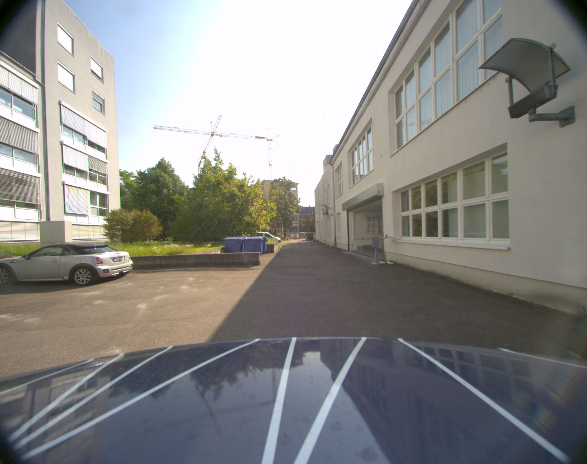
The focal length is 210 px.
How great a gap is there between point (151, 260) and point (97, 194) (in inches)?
636

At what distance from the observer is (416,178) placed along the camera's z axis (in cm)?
702

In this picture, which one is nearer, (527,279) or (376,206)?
(527,279)

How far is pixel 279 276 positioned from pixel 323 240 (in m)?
20.9

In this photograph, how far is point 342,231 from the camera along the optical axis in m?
17.6

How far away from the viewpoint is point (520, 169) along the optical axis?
3.84 meters

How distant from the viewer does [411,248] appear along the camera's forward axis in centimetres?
753

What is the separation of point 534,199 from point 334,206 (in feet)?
55.6

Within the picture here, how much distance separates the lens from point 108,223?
17.0 meters

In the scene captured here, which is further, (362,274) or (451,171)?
(362,274)

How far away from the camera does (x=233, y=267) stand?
357 inches

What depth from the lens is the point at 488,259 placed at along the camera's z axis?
15.0 feet

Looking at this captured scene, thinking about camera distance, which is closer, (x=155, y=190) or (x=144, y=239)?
(x=144, y=239)

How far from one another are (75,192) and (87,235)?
3663 mm

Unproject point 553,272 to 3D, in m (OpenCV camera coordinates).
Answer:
(4.28, 0.62, 3.40)

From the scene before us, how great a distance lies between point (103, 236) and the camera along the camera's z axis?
16.6 m

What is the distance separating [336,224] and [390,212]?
11217 millimetres

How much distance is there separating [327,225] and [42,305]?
901 inches

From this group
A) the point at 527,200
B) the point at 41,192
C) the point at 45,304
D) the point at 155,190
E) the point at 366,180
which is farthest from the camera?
the point at 155,190

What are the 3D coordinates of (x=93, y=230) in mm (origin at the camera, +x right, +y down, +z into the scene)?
(-17829, -299, 18258)

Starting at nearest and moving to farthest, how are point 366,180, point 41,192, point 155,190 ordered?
point 366,180, point 41,192, point 155,190

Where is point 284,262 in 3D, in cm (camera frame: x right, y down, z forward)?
(-60, 159, 1168)

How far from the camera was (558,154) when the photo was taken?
3.28 metres
